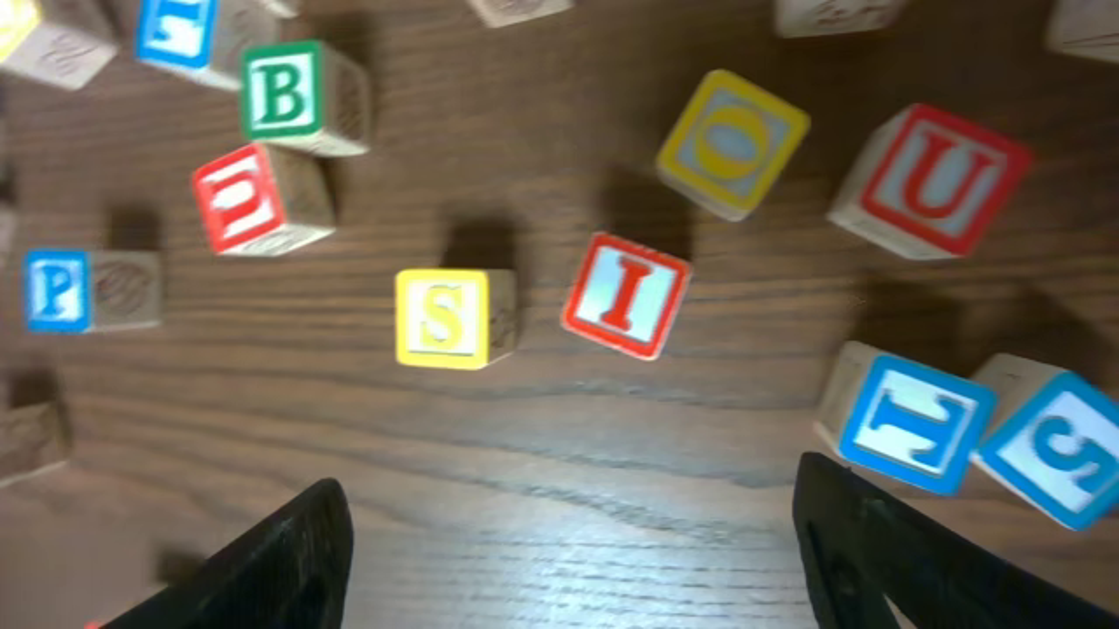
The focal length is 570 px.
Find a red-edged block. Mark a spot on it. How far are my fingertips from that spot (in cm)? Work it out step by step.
Where the fingertips would meet: at (552, 520), depth ≈ 9.5 cm
Red-edged block: at (626, 294), depth ≈ 16.2 cm
Forward = object depth - fingertip depth = 16.2 - 9.5 = 6.7 cm
Right of the fingertips ≈ 2.1 cm
Down from the fingertips ≈ -4.0 cm
Total distance = sqrt(forward^2 + right^2 + down^2) = sqrt(6.7^2 + 2.1^2 + (-4.0)^2) = 8.1 cm
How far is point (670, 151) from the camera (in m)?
0.158
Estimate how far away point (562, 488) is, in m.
0.203
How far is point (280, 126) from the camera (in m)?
0.184
